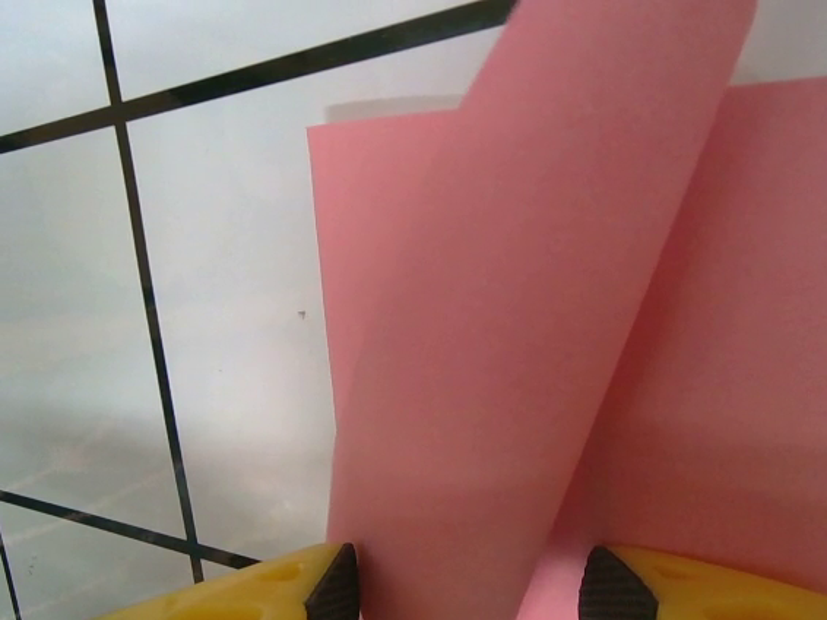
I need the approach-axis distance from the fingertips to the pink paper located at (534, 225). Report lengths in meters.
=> Estimated 0.013m.
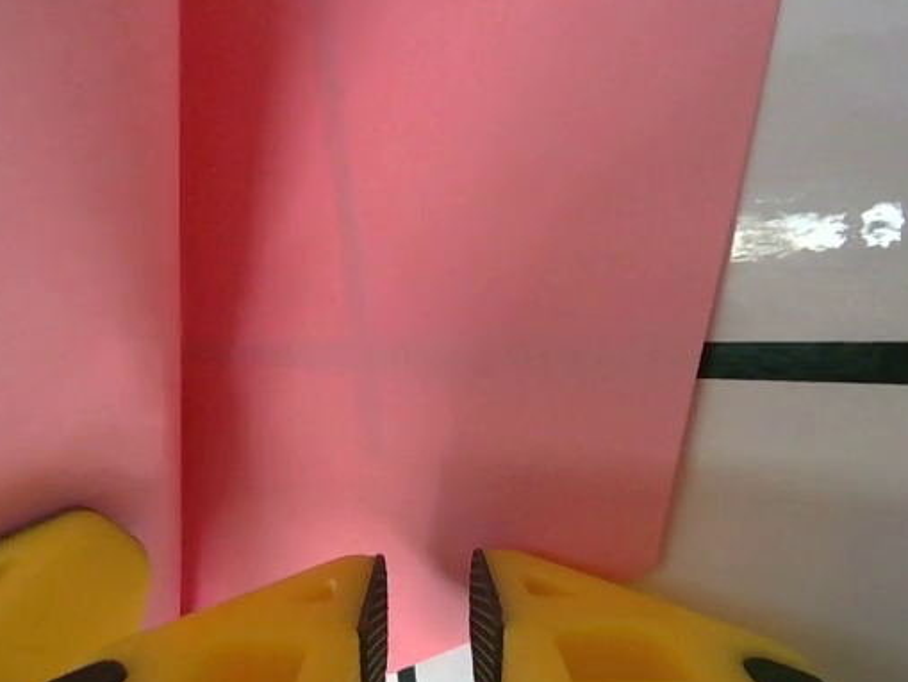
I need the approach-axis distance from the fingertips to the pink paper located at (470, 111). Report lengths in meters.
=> Estimated 0.021m.
